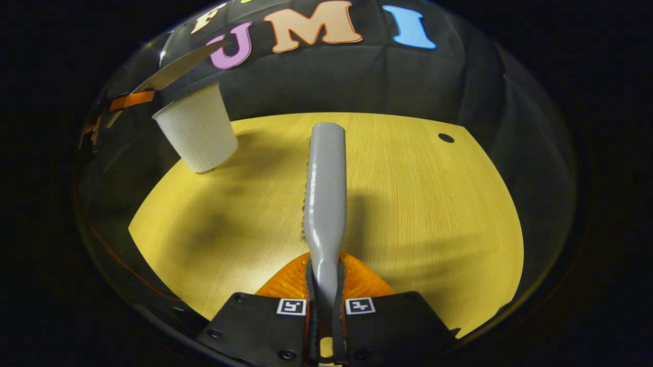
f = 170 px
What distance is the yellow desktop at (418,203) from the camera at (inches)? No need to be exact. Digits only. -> 9
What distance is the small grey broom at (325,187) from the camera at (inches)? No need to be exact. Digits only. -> 5
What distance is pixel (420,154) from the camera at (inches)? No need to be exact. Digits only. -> 13
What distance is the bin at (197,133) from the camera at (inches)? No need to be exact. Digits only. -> 11
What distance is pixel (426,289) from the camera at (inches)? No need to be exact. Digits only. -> 6
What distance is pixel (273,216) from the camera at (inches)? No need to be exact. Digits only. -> 9
